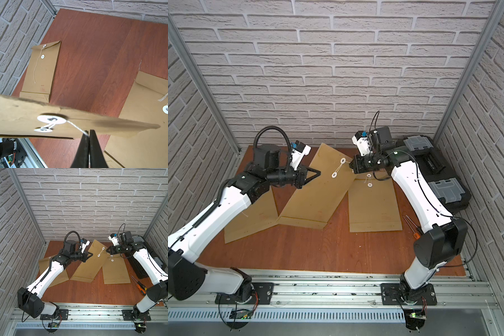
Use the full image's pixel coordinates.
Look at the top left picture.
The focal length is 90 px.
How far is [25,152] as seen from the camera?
476 millimetres

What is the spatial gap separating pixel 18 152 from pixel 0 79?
0.416 meters

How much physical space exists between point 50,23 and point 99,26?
1.363 feet

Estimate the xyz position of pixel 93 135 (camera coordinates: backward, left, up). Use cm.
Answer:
(-8.4, -0.9, -4.3)

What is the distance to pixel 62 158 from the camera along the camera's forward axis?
1.285 feet

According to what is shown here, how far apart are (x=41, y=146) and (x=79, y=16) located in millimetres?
650

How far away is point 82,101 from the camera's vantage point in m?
0.408

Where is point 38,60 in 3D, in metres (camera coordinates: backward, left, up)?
(-0.596, 0.276, 0.135)

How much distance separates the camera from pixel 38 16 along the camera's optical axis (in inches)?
25.16

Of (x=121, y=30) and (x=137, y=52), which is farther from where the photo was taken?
(x=121, y=30)

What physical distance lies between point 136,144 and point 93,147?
30.1 centimetres

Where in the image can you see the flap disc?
(51, 119)

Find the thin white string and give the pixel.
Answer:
(76, 126)

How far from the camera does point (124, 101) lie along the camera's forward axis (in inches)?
13.10

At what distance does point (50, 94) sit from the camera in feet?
1.623

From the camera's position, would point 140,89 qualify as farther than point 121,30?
No

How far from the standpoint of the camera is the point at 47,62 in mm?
556

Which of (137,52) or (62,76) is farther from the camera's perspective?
(62,76)

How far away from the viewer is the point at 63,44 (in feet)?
1.765
